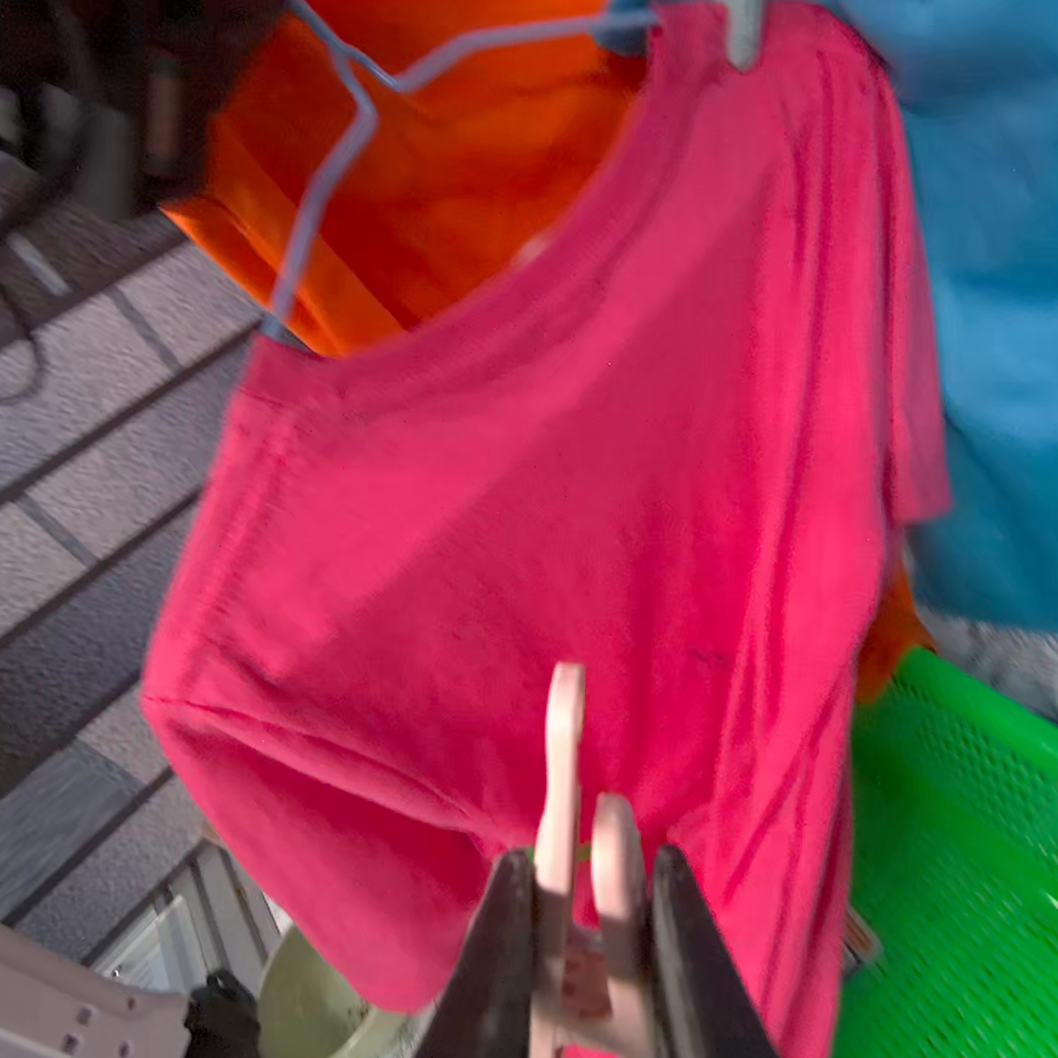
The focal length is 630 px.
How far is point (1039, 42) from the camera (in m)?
0.191
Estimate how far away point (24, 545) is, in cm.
51.3
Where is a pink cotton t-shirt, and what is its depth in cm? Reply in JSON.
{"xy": [617, 474], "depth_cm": 25.4}
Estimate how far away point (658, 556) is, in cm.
27.5
